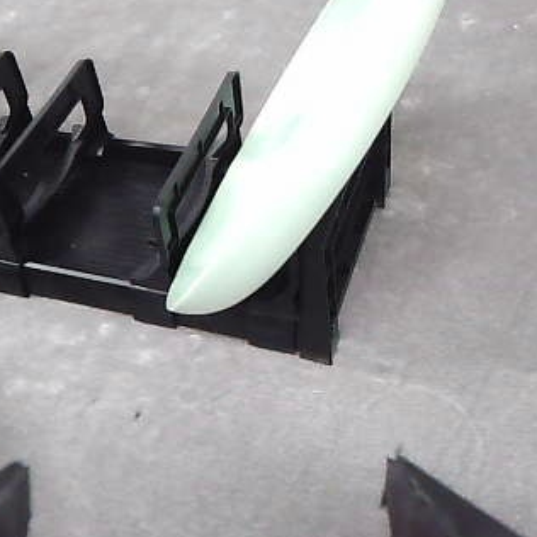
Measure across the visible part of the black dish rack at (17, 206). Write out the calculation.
True span ≈ 12.6 cm
Edges: (30, 294), (80, 61)
Apparent span = sqrt((80 - 30)^2 + (294 - 61)^2) = 238 px
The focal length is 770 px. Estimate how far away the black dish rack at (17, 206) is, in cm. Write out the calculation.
Depth = focal length * true span / apparent span = 770 * 12.6 / 238 = 40.8 cm
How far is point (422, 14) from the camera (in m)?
0.246
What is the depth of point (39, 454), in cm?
35.1
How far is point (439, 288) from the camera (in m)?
0.375
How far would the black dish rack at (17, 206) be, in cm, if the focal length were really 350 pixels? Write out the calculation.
Depth = focal length * true span / apparent span = 350 * 12.6 / 238 = 18.5 cm
